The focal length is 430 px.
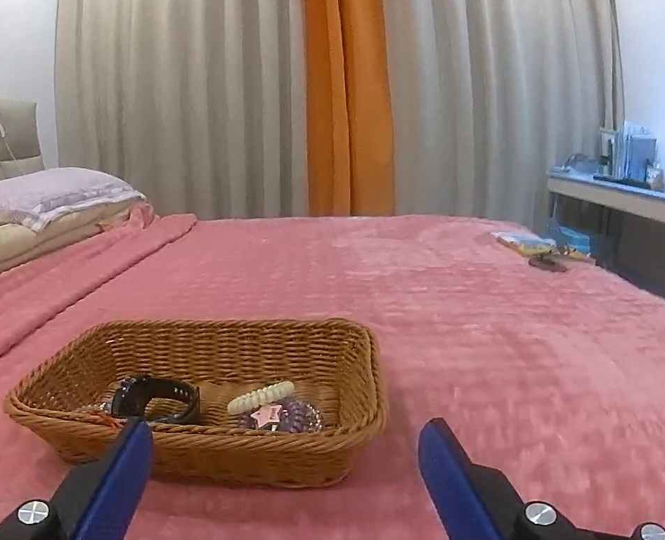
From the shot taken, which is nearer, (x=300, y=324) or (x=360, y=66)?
(x=300, y=324)

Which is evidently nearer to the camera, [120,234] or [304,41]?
[120,234]

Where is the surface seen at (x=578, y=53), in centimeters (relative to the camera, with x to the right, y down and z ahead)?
(140.3, -124.8, 193.5)

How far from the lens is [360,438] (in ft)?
0.77

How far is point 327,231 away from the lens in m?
1.27

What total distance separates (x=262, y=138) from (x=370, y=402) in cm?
193.8

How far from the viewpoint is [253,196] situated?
210.9 cm

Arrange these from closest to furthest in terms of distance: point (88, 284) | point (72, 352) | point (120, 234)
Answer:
point (72, 352), point (88, 284), point (120, 234)

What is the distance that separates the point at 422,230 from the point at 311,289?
0.67 meters

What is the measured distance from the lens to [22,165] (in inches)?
56.01

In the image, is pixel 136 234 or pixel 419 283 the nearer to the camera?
pixel 419 283

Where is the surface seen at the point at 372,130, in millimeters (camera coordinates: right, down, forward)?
(205, -682, 2045)

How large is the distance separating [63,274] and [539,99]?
7.456 ft

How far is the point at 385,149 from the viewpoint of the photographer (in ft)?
6.81

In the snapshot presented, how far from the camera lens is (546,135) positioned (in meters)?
2.04

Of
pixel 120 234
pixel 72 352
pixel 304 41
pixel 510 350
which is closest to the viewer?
pixel 72 352

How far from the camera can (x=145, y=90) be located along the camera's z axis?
1955 millimetres

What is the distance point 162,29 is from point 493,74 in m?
1.69

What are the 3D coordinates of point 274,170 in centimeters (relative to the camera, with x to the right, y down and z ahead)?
(-27.3, -48.8, 205.9)

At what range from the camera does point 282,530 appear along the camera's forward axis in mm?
231

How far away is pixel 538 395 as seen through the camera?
0.38 meters

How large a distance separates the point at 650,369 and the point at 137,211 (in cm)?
144.0

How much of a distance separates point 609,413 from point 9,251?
3.418 feet
